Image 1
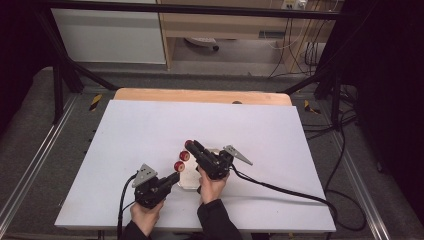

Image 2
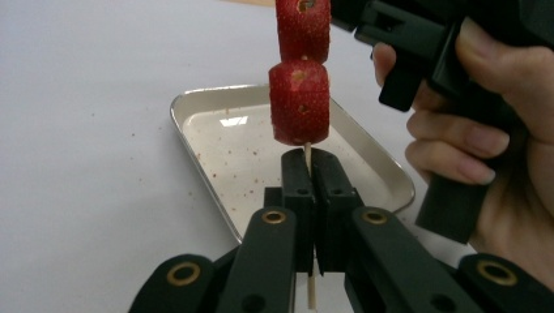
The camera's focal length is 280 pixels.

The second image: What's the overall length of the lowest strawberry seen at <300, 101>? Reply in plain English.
I'd put the lowest strawberry seen at <300, 101> at 2.7 cm.
